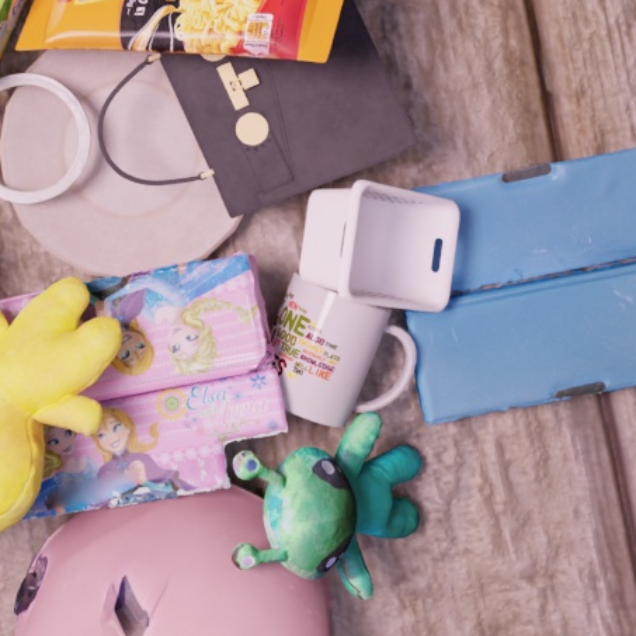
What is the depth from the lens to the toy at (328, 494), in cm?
89.8
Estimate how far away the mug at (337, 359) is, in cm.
92.5
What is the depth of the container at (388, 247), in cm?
89.0
